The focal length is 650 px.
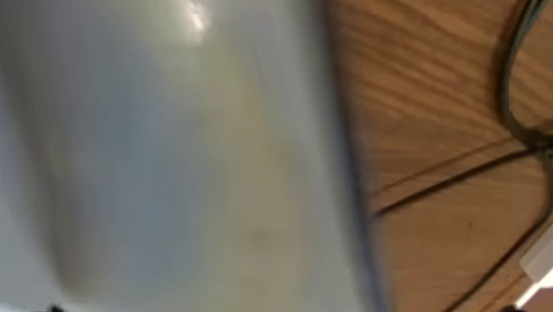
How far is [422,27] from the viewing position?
0.889 ft

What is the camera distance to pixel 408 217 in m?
0.390

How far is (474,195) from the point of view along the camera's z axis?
0.407 meters

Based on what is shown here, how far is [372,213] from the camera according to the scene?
36.9cm

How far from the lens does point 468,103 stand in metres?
0.329

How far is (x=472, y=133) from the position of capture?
1.153 ft

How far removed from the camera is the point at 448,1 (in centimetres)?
26.6

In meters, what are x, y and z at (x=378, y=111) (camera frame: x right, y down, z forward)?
(0.047, -0.021, 0.301)

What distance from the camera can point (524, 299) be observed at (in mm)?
576

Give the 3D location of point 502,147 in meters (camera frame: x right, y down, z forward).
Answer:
(0.129, -0.006, 0.377)

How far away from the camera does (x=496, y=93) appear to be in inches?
13.15
